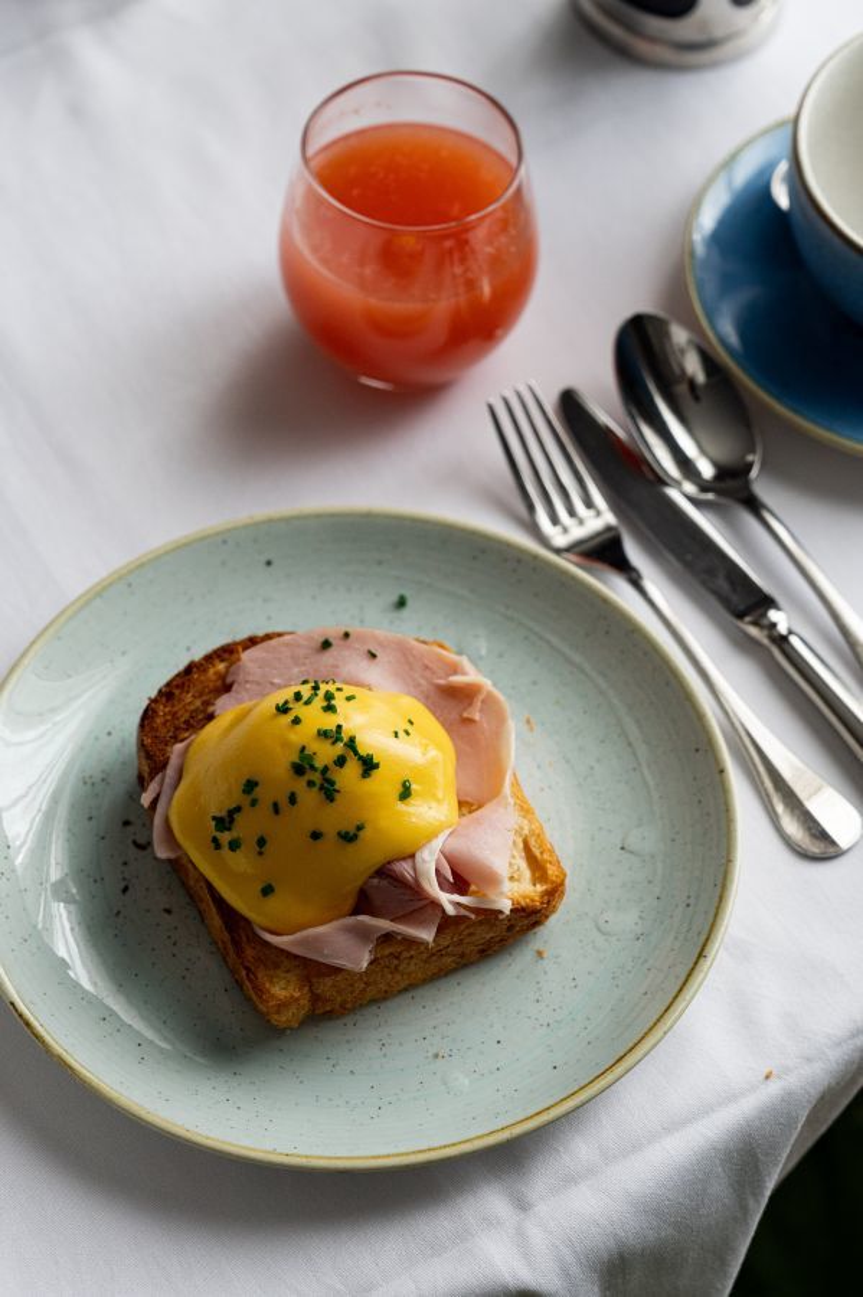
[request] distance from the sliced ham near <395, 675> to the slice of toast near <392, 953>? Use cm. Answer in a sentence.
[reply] A string stretched from the sliced ham near <395, 675> to the slice of toast near <392, 953> would measure 9.7 cm.
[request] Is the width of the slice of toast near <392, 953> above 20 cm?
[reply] No
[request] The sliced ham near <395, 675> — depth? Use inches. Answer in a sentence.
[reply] The range from the camera to the sliced ham near <395, 675> is 28.1 in.
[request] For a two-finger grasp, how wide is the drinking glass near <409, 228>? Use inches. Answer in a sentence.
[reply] The span of the drinking glass near <409, 228> from edge to edge is 3.8 in.
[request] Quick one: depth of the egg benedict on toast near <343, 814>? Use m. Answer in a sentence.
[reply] From the viewpoint of this photo, the egg benedict on toast near <343, 814> is 0.659 m away.
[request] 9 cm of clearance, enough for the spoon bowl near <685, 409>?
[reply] Yes
